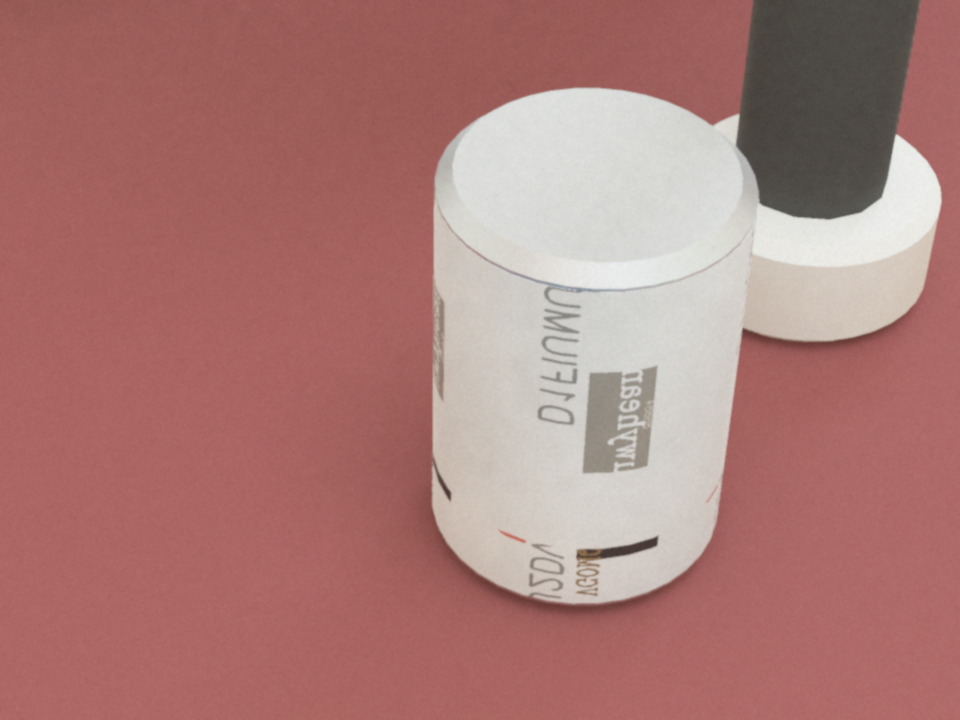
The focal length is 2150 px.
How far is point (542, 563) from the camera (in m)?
0.522
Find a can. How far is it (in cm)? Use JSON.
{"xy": [586, 341], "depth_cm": 47.3}
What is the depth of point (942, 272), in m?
0.637
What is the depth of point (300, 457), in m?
0.573
